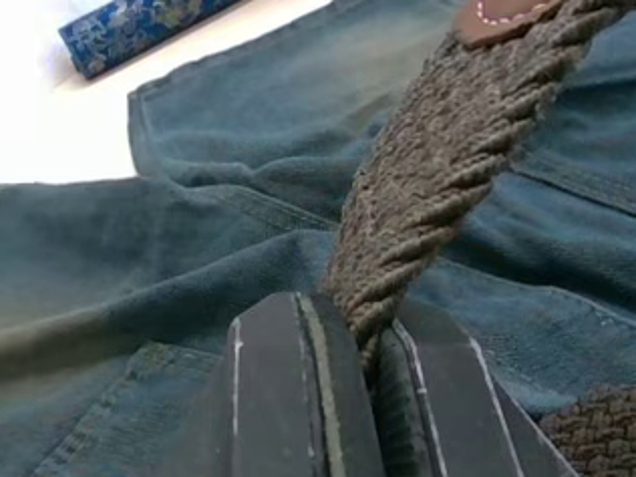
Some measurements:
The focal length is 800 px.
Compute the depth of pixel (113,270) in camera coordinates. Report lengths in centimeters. I'd say 33.9 cm.
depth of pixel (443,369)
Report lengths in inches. About 2.9 in.
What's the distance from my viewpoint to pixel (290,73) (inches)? Roughly 18.4 in.
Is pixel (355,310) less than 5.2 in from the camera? Yes
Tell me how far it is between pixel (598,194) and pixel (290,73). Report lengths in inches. Approximately 9.2 in.
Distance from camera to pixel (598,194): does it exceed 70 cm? No
